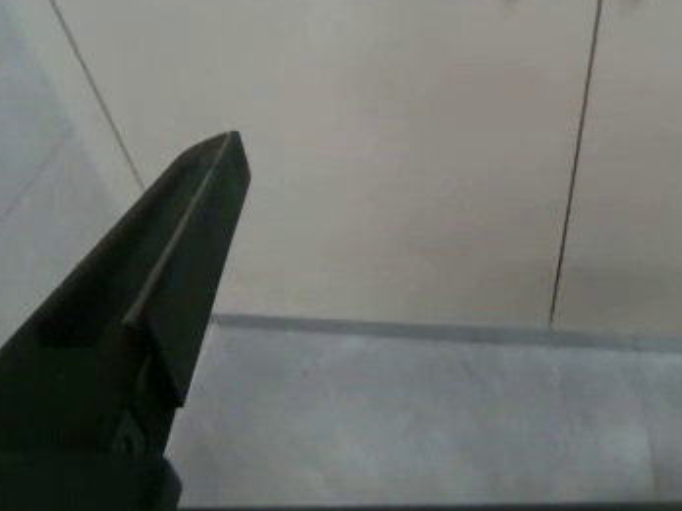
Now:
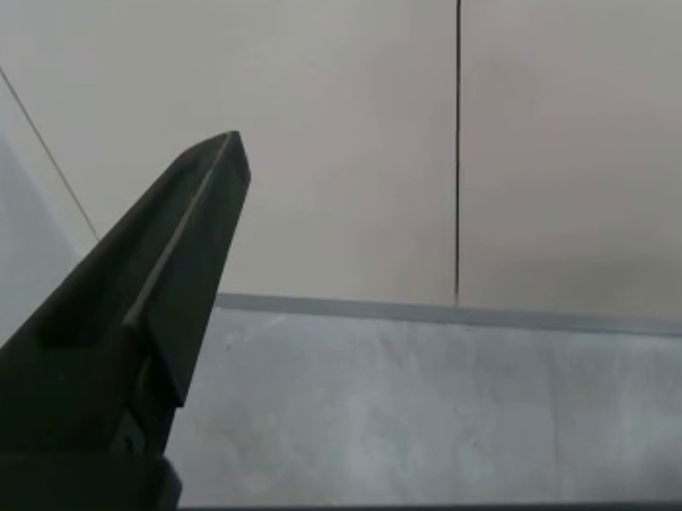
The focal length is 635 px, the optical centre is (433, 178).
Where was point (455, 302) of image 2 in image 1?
[549, 325]
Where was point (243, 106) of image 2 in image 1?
[355, 130]
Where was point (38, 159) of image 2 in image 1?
[129, 186]
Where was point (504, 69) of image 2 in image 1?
[637, 89]
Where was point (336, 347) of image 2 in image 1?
[416, 371]
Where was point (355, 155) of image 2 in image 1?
[467, 178]
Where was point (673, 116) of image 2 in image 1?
out of view
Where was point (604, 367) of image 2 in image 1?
out of view
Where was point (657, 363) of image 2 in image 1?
out of view
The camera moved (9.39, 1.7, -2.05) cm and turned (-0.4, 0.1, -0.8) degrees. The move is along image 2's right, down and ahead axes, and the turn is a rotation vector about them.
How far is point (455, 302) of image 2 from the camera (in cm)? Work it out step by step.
Match in image 1: (549, 325)
Lens distortion: small
Corrected for the turn = (549, 325) rotated by (0.4, -0.1, 0.8) degrees = (546, 322)
Disparity in x = 546 - 455 = 91 px
Pixels from centre = 546 - 433 = 113 px
Depth = (focal length × move right - pixels from centre × move ahead) / disparity = (635 × 9.39 - 113 × (-2.05)) / 91 = (5962.65 - (-231.65)) / 91 = 6194.3 / 91 = 68.1 cm
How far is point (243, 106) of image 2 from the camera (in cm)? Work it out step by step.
Match in image 1: (355, 130)
Lens distortion: small
Corrected for the turn = (355, 130) rotated by (0.4, -0.1, 0.8) degrees = (355, 124)
Disparity in x = 355 - 243 = 112 px
Pixels from centre = 355 - 433 = -78 px
Depth = (focal length × move right - pixels from centre × move ahead) / disparity = (635 × 9.39 - (-78) × (-2.05)) / 112 = (5962.65 - 159.9) / 112 = 5802.75 / 112 = 51.8 cm
